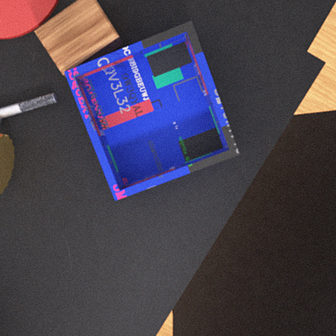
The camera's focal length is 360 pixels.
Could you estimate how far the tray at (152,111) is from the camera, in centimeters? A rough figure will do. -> 28 cm
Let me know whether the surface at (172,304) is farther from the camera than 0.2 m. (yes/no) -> Yes
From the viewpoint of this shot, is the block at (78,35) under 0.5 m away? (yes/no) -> Yes
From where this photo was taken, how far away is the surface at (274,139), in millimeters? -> 283 mm
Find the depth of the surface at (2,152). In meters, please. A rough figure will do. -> 0.26 m
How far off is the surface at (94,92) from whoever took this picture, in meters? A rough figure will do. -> 0.28 m
